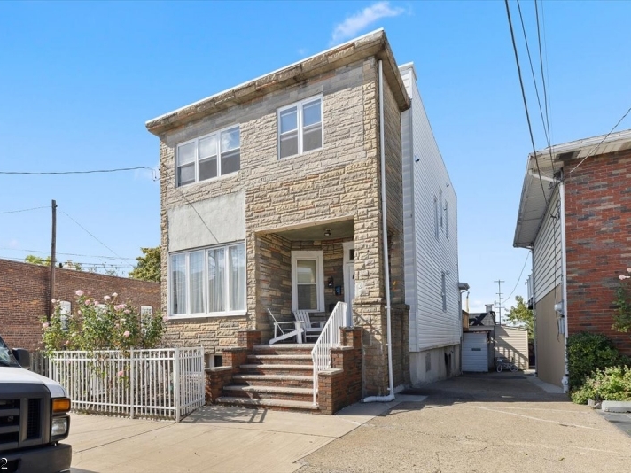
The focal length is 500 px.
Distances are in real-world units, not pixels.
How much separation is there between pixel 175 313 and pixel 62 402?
9278mm

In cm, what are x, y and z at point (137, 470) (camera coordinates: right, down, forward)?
(-210, 277, 590)

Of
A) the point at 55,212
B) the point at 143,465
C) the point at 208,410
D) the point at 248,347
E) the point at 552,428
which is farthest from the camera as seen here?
the point at 55,212

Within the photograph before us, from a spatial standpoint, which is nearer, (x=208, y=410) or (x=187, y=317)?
(x=208, y=410)

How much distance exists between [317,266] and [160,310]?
4.32 m

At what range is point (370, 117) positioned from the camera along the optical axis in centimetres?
1103

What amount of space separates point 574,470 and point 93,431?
273 inches

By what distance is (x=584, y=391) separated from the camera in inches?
378

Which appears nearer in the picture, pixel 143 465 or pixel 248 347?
pixel 143 465

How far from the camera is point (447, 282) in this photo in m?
19.1

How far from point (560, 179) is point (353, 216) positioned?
4668mm

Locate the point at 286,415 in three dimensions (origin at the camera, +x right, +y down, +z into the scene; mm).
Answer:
(-512, 3176, 8904)

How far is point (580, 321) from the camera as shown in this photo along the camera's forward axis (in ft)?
35.0

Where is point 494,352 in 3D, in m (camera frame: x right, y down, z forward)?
(10.92, 7.07, 31.12)

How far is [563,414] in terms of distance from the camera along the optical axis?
28.3 feet

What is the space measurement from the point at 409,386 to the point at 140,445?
717 centimetres

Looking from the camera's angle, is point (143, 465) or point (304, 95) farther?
point (304, 95)

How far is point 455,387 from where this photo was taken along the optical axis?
45.4 feet

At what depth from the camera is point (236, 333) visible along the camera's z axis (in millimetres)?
12335

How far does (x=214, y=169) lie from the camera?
13.5 m

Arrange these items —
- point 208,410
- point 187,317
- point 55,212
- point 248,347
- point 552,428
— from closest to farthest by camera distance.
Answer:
point 552,428 < point 208,410 < point 248,347 < point 187,317 < point 55,212

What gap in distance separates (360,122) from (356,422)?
6.30 metres

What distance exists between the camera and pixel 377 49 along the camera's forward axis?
10.9 m
